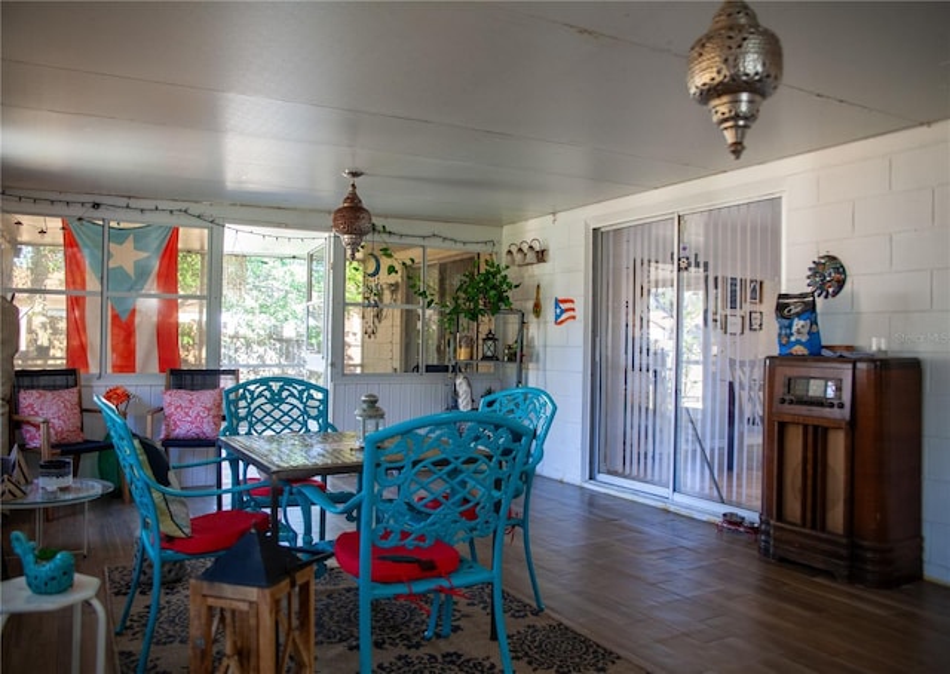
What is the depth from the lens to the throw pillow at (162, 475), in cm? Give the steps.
Opposite edges: (149, 439), (178, 538)
Physical size across the line of sight ≈ 36.4 cm
Size in the image = sqrt((178 - 149)^2 + (538 - 439)^2) = 103 px
Focal length ≈ 730 px
Depth = focal length * physical size / size in the image = 730 * 36.4 / 103 = 258.0 cm
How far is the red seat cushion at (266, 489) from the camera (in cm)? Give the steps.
Opposite edges: (249, 490), (325, 489)
Physical size across the line of sight ≈ 36.7 cm
Size in the image = sqrt((325 - 249)^2 + (490 - 489)^2) = 76 px
Depth = focal length * physical size / size in the image = 730 * 36.7 / 76 = 352.5 cm
